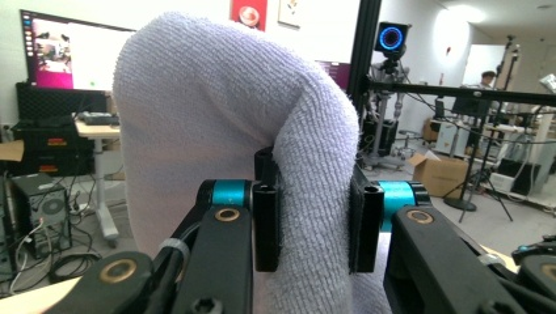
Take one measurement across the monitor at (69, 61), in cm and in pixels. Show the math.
Physical size ≈ 35.0 cm
Edges: (64, 89), (77, 22)
Size in pixels = sqrt((77 - 64)^2 + (89 - 22)^2) = 68 px
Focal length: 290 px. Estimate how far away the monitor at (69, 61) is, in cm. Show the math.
Depth = focal length * physical size / size in pixels = 290 * 35.0 / 68 = 149.3 cm
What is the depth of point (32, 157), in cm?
226.4
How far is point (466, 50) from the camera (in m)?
4.902
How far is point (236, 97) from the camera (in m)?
0.090
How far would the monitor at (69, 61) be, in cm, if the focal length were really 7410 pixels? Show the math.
Depth = focal length * physical size / size in pixels = 7410 * 35.0 / 68 = 3814.0 cm
